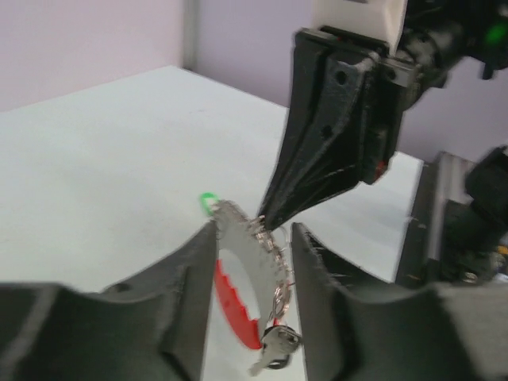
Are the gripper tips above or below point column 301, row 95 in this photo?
The gripper tips appear below point column 301, row 95 in the photo.
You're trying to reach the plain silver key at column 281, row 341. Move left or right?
Right, as far as I can tell.
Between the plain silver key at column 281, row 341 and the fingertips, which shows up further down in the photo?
The plain silver key at column 281, row 341 is further down in the photo.
